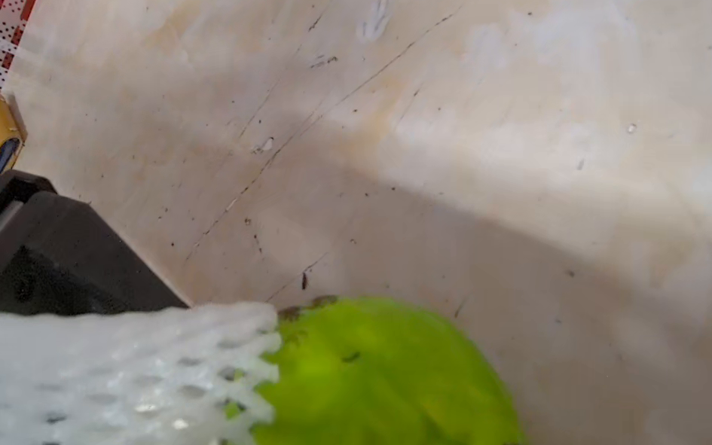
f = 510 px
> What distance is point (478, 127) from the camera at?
Its depth is about 17.2 cm.
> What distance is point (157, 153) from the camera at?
Its depth is about 29.7 cm.
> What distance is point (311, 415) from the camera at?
Its depth is about 10.3 cm.
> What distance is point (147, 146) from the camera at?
Its depth is about 30.5 cm.
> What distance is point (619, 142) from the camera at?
Its depth is about 14.5 cm.
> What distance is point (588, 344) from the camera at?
Its depth is about 14.0 cm.
